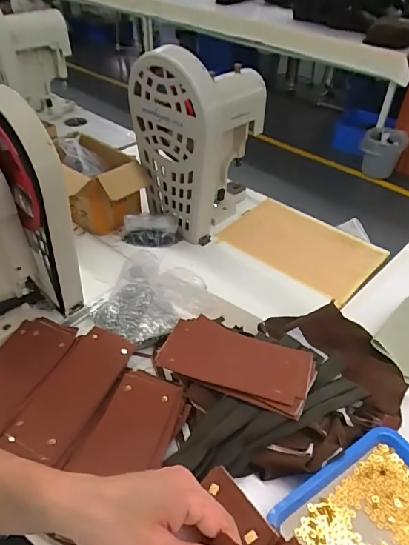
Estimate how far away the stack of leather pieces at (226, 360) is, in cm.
77.9
